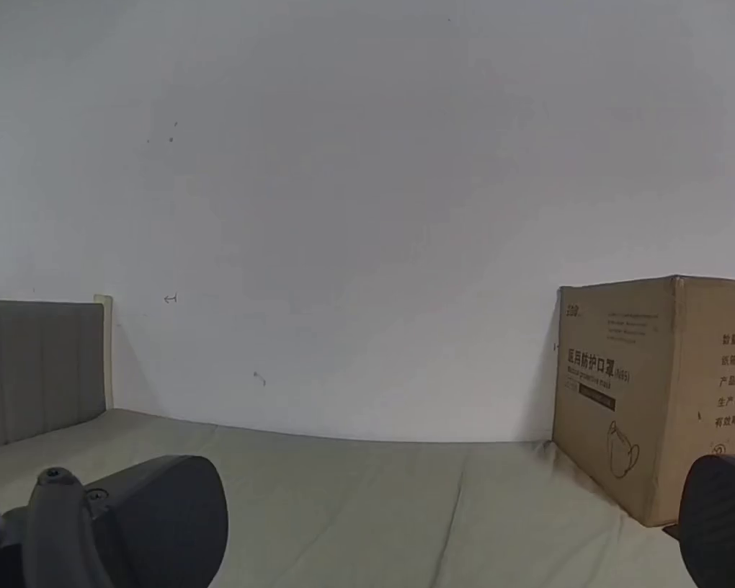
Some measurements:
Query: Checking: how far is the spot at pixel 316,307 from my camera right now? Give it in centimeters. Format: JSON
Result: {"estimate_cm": 124.5}
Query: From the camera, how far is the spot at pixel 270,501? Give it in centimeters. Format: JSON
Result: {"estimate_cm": 76.7}
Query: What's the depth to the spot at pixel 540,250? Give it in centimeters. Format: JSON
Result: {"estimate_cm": 119.1}
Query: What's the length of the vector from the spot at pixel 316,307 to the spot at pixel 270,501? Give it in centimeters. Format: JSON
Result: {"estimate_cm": 61.2}
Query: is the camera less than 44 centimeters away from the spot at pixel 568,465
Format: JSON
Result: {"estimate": false}
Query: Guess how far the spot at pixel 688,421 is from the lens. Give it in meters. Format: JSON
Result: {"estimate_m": 0.570}
